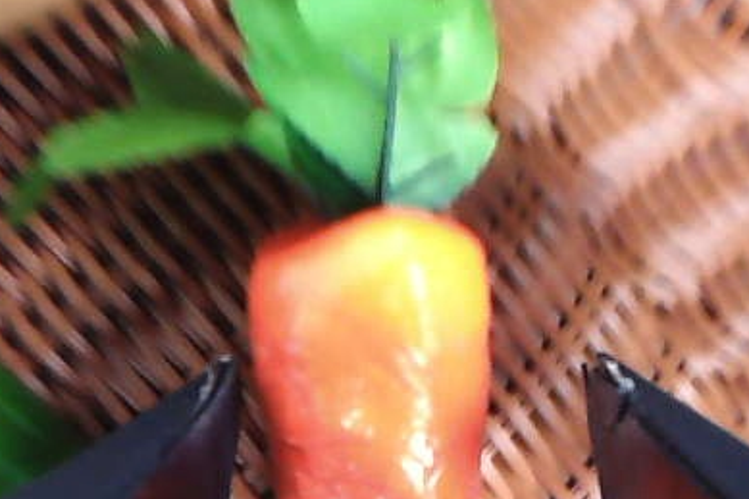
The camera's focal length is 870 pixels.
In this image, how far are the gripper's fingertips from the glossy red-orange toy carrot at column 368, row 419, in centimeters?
roughly 1.0cm
